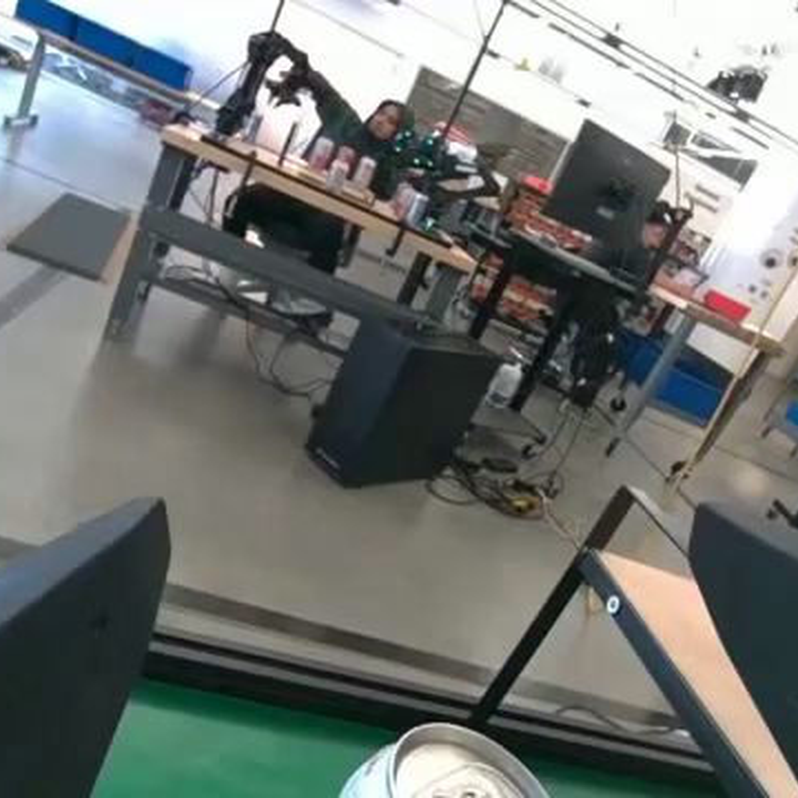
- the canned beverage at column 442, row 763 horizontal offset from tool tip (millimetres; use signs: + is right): +27
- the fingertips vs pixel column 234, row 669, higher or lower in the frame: higher
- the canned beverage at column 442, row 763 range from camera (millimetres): 361
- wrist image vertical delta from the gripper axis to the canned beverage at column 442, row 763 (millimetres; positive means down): +237
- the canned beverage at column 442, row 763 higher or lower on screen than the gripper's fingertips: lower
